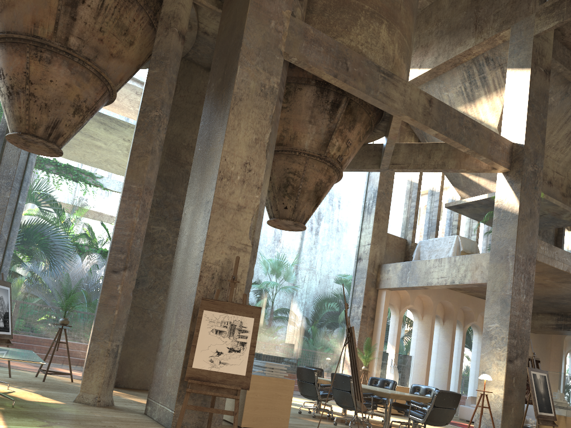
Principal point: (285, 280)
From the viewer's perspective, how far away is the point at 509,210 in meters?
10.4

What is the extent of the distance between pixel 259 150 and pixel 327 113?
3384 millimetres

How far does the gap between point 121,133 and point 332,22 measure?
4013 centimetres

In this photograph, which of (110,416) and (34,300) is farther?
(34,300)

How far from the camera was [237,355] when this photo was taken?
5.36 metres

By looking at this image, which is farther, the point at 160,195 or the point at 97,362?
the point at 160,195

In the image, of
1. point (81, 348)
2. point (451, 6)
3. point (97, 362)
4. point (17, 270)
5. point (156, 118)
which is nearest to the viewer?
point (97, 362)

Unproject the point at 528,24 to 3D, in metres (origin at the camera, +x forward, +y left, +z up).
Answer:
(11.02, -5.46, 5.75)

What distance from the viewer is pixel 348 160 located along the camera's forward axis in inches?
398

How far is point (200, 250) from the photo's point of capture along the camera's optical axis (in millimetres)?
5974

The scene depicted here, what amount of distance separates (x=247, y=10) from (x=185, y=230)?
298cm

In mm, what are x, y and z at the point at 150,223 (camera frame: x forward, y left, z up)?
(9111, 2504, 1061)

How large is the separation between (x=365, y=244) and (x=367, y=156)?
321 cm

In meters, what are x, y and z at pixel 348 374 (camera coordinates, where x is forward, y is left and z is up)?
(13.70, -1.77, -2.63)

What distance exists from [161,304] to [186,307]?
3714 millimetres

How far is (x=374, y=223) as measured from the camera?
14204 mm

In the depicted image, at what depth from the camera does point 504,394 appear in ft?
31.6

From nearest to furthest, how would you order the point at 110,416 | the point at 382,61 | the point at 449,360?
the point at 110,416 → the point at 382,61 → the point at 449,360

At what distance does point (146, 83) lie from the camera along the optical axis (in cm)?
726

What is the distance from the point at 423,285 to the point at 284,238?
140 feet

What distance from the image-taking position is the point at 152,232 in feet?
29.9

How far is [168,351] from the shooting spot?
20.3ft

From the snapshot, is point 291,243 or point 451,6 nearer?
point 451,6
